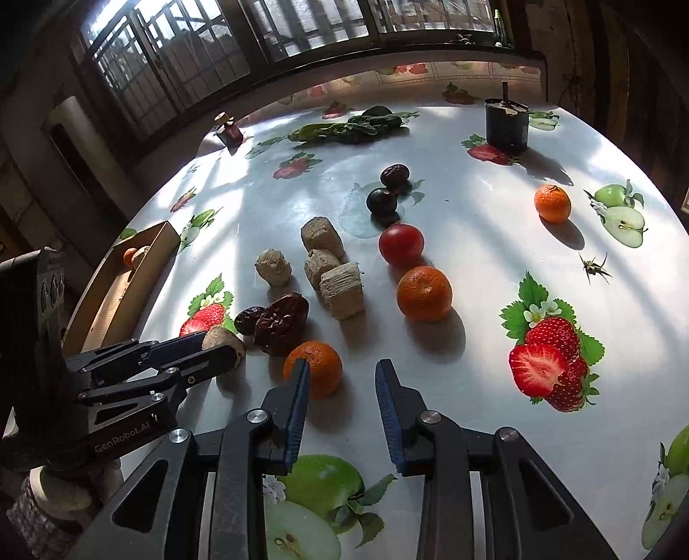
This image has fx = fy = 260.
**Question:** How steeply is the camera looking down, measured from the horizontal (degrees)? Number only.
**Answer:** 49

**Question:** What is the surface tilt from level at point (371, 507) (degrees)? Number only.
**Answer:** 0

